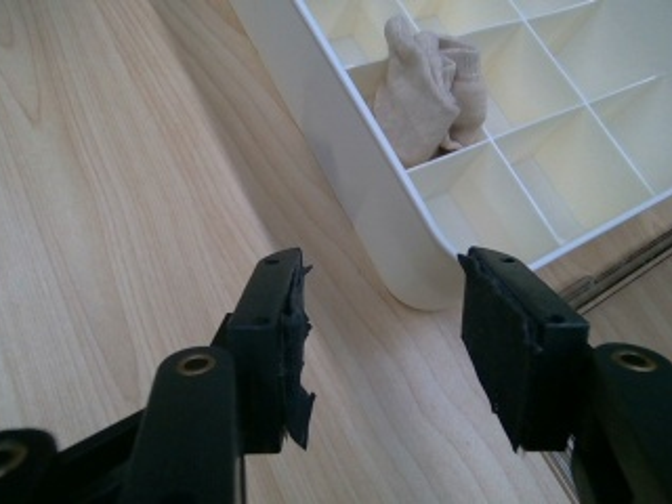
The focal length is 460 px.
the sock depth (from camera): 18.7 centimetres
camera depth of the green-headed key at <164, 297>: no green-headed key visible
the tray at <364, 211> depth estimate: 20.4 centimetres
